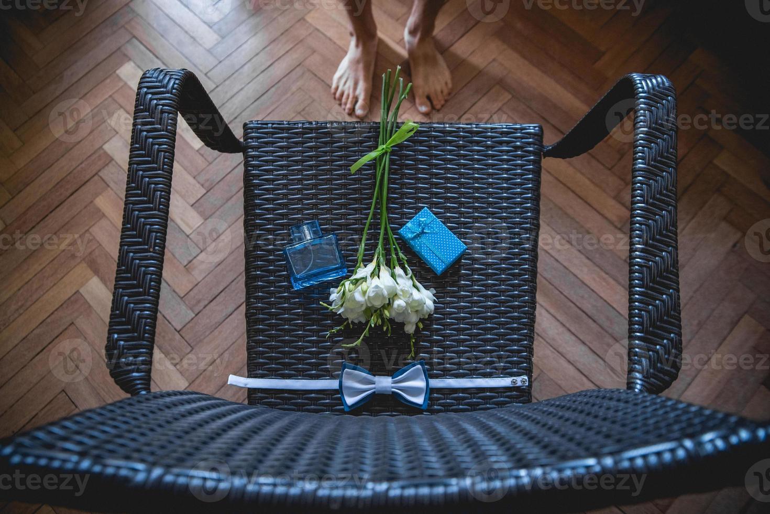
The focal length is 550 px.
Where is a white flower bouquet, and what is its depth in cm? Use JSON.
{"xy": [380, 278], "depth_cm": 71.3}
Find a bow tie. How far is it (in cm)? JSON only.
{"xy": [394, 385], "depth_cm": 74.2}
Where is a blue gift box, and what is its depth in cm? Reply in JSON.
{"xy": [432, 241], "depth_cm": 78.3}
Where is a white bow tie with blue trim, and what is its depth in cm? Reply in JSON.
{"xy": [373, 384], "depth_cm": 74.4}
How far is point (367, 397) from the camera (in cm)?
74.2
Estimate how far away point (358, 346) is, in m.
0.771
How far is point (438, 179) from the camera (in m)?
0.817
